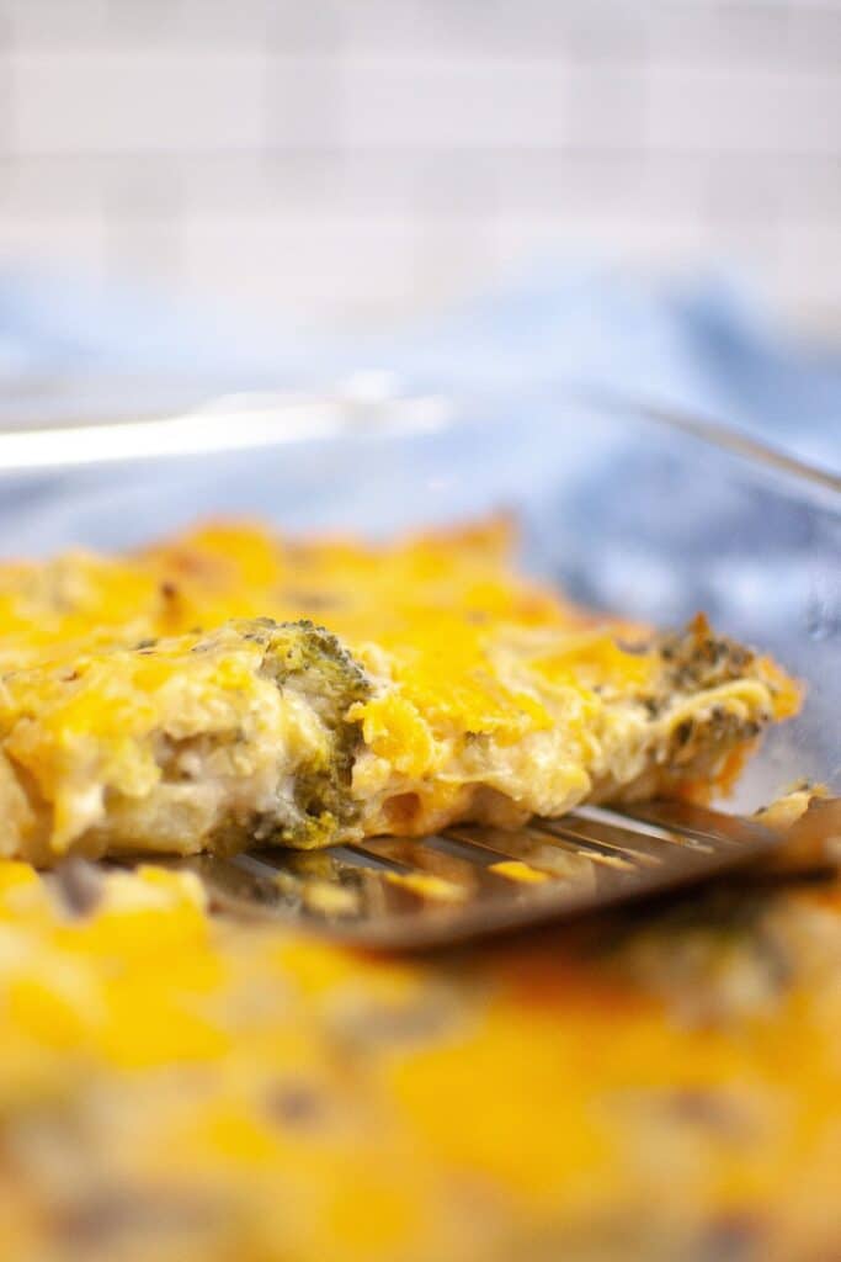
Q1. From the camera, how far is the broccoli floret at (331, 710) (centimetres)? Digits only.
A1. 34.8

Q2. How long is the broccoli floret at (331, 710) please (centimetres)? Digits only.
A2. 3.3

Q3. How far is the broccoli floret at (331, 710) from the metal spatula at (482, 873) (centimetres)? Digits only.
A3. 3.6

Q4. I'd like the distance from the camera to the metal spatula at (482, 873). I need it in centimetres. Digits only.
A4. 33.1

